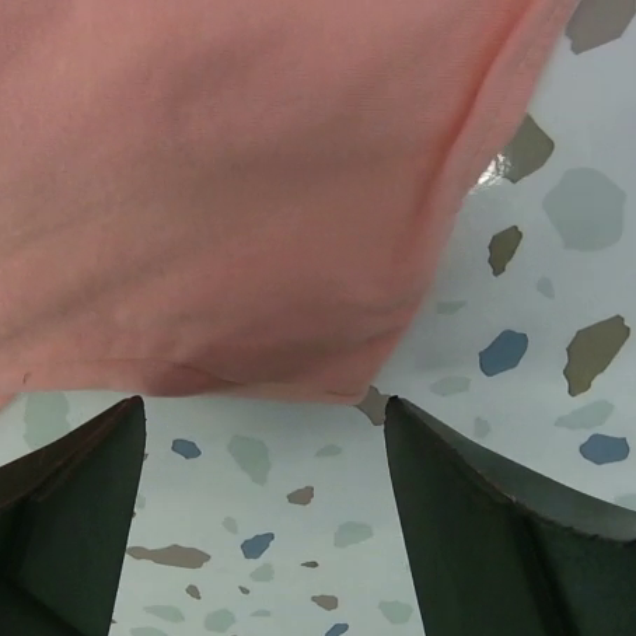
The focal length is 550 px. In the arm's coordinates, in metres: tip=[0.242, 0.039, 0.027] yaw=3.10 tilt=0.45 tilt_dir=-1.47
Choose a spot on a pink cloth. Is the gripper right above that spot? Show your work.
Pink cloth: pixel (153, 196)
Where the gripper would land: (268, 379)
Gap right in the image ≈ -0.029 m
Gap up in the image ≈ 0.055 m
Image right, in the arm's axes = (cos(yaw), sin(yaw)) = (cos(3.10), sin(3.10)) = (-0.999, 0.042)
Image up, in the arm's axes = (-sin(yaw), cos(yaw)) = (-0.042, -0.999)
Move = gap right × image right + gap up × image up = -0.029 × (-0.999, 0.042) + 0.055 × (-0.042, -0.999) = (0.027, -0.056) m
Goal = tip + move = (0.242, 0.039) + (0.027, -0.056) = (0.269, -0.017) m
Distance to move = √(0.027² + (-0.056)²) = 0.062 m
Lined up (within 0.02 m)? 0.062 ≥ 0.02, so no
